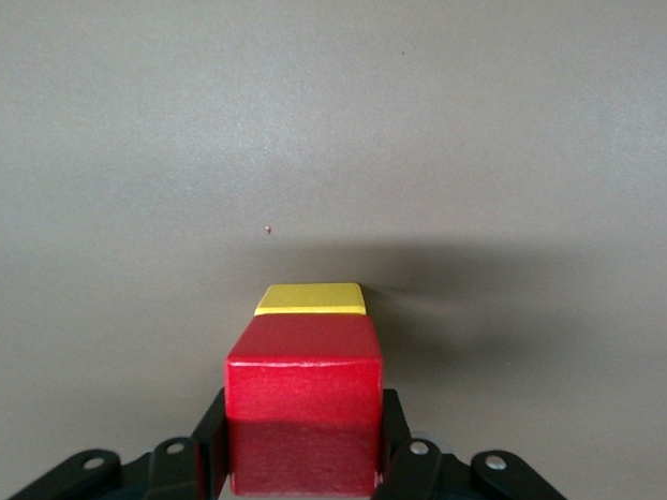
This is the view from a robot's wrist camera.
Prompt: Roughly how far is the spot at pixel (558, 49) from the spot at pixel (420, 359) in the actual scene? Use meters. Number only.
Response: 0.180

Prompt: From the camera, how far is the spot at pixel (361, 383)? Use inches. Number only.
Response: 5.4

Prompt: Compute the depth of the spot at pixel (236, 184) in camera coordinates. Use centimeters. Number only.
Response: 22.1

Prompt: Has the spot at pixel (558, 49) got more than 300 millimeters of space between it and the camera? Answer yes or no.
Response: no

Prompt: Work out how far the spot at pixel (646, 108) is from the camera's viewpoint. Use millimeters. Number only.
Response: 217

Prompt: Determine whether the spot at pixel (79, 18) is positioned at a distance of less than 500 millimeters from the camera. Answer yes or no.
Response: yes

